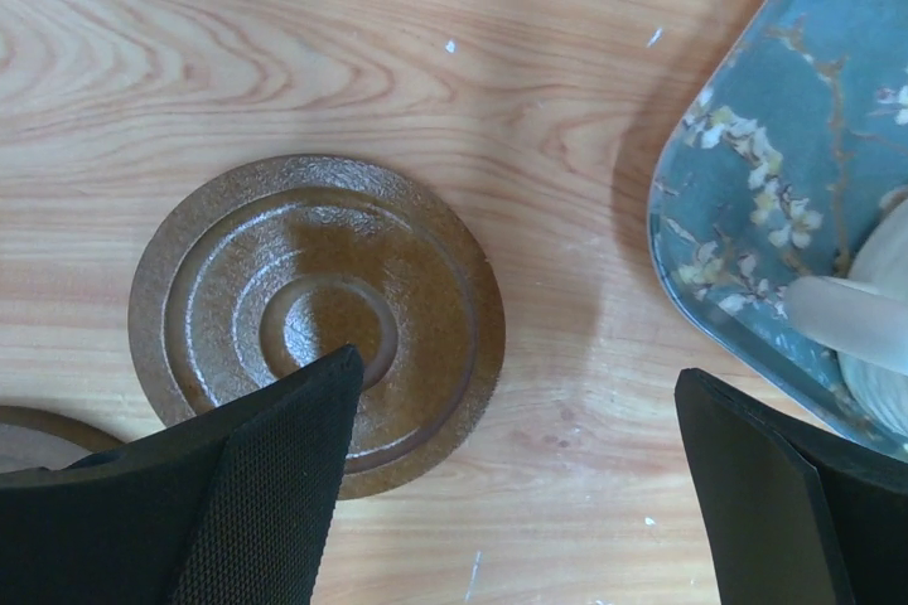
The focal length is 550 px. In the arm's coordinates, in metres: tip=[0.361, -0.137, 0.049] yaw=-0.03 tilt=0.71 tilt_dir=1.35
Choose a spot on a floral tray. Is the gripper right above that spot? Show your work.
Floral tray: at (783, 151)
Spot straight below the gripper: (502, 346)
Gap right in the picture ~ 0.093 m
Gap up in the picture ~ 0.066 m
Picture right, in the arm's axes = (cos(yaw), sin(yaw)) = (cos(-0.03), sin(-0.03)) = (1.000, -0.030)
Picture up, in the arm's axes = (-sin(yaw), cos(yaw)) = (0.030, 1.000)
Move = gap right * picture right + gap up * picture up = 0.093 * (1.000, -0.030) + 0.066 * (0.030, 1.000) = (0.095, 0.063) m
Target = tip + move = (0.361, -0.137) + (0.095, 0.063) = (0.456, -0.074) m
Length of the move = sqrt(0.095**2 + 0.063**2) = 0.114 m
Lined up (within 0.02 m)? 0.114 >= 0.02, so no
